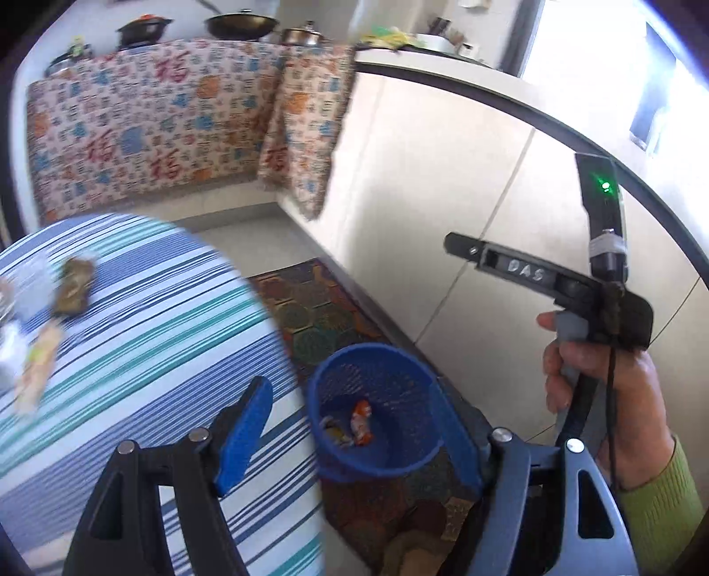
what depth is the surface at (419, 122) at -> 20.1 inches
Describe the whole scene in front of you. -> Your two blue-tipped gripper fingers are open at the bottom of the view, with a striped-cloth table holding a few small items on the left and a blue basket with a couple of wrapped items in it on a patterned mat. Behind them, pots and pans sit on a counter above a colourful patterned curtain, and pale panels run along the right below a countertop. At the right, a hand with a green sleeve holds a black device with a green light and the letters DAS on it.
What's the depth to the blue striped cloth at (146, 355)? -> 6.7 inches
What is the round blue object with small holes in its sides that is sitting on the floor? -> A plastic basket.
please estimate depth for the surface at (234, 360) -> 7.6 inches
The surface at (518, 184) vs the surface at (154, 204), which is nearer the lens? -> The surface at (518, 184)
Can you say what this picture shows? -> It shows a kitchen-like room seen past your open gripper, with a striped table on the left, a basket on the floor, and a hand holding a black device on the right.
